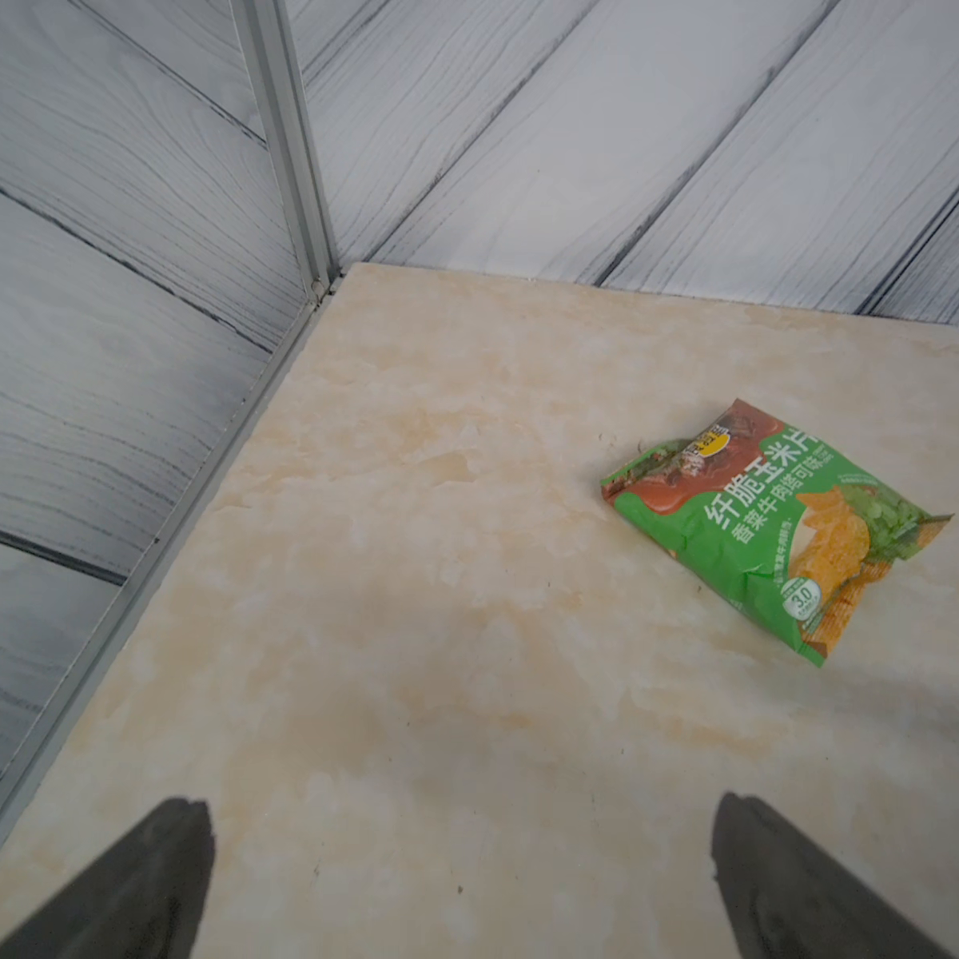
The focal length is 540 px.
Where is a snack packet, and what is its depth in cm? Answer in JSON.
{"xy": [789, 531], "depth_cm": 27.9}
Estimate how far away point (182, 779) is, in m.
0.26
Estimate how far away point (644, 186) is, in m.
0.43
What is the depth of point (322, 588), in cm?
31.7
